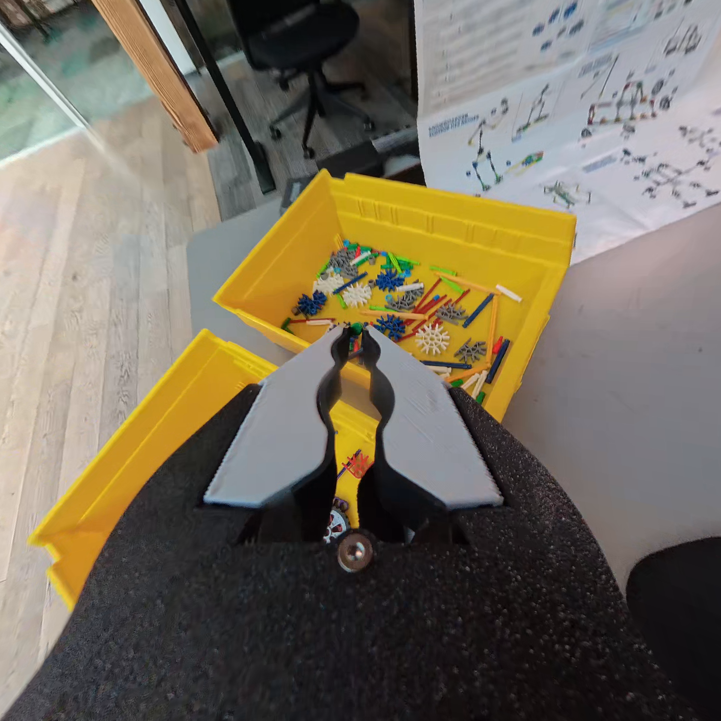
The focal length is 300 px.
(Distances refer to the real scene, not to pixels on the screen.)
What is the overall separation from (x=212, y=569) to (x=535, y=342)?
29.6 cm

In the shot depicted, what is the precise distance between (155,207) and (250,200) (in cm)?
67.9

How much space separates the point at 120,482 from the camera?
0.28 metres

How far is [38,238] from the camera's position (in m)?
2.01

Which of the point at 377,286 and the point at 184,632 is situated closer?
the point at 184,632

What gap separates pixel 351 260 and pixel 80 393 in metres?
1.55

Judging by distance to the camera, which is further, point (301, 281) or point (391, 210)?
point (301, 281)

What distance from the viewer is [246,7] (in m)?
1.45

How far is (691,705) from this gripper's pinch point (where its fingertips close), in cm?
31.1

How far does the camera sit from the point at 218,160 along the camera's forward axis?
2001mm

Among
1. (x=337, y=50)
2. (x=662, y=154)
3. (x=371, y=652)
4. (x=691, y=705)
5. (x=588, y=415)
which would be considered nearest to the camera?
(x=371, y=652)

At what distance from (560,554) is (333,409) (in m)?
0.21

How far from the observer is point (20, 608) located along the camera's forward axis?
99.4 centimetres

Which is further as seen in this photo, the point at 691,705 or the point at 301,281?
the point at 301,281

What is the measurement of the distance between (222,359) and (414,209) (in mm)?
269

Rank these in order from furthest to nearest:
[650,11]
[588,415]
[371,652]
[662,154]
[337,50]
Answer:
[337,50] > [662,154] > [650,11] > [588,415] > [371,652]

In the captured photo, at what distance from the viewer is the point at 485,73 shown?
1.116ft

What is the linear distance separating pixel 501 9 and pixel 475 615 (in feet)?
1.52

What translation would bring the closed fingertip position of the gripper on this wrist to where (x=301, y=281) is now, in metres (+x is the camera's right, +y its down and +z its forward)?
(-0.078, -0.090, 0.249)

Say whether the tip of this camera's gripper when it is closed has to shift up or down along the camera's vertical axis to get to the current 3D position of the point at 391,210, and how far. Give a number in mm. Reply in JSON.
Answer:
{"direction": "up", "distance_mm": 164}

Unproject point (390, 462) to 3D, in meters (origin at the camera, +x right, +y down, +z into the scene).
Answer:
(0.007, 0.024, 0.072)

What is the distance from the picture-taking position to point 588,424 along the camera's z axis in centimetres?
28.4

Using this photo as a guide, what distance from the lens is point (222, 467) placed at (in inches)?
2.78

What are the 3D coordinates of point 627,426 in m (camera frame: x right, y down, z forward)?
(0.244, 0.060, 0.276)

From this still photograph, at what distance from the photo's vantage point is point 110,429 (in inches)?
48.17

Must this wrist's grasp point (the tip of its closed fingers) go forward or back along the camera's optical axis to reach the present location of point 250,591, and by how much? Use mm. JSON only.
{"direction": "back", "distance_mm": 106}

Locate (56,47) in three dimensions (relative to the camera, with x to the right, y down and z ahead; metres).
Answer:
(-3.972, -4.090, 3.953)
